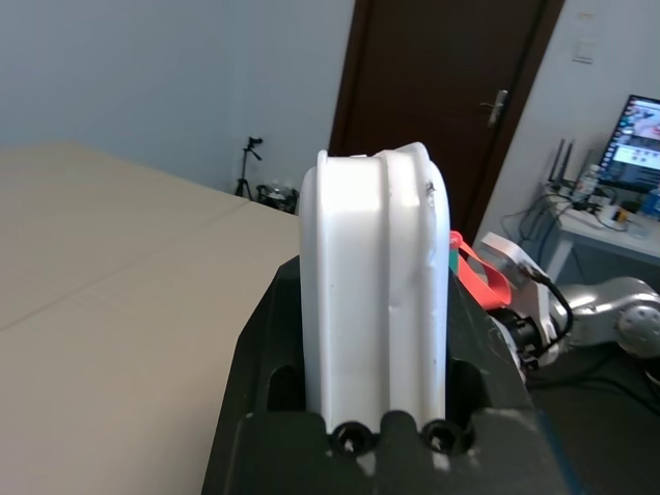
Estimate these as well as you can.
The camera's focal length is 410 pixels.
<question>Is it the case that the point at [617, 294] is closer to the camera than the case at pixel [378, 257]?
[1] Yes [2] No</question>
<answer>[2]</answer>
